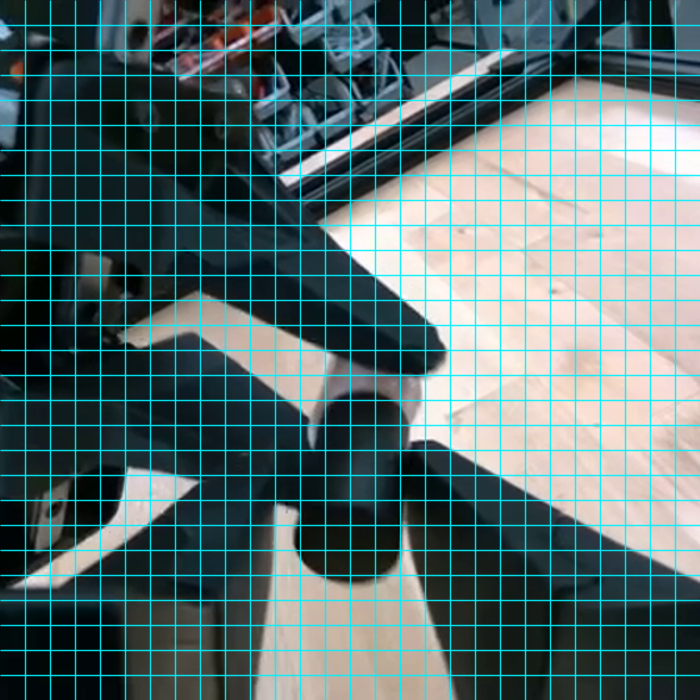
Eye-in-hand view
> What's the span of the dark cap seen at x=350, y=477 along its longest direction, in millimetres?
31 mm
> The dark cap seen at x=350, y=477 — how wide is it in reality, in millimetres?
14 mm
